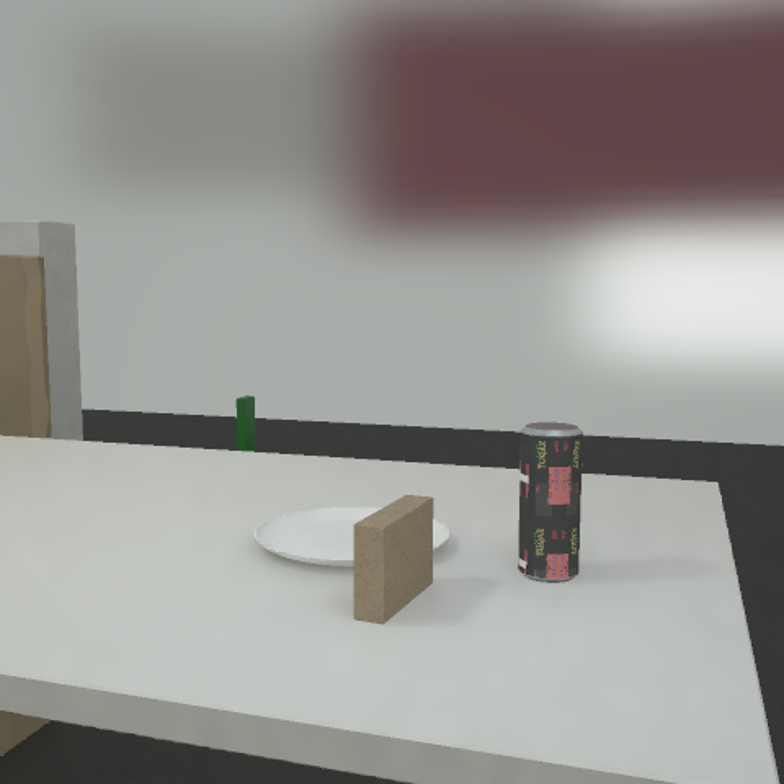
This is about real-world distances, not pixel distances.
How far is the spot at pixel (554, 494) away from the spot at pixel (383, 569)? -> 180 mm.
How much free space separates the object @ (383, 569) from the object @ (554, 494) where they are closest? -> 81 mm.
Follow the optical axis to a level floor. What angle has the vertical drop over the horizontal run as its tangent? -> 7 deg.
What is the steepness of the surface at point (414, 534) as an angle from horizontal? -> 90 deg.
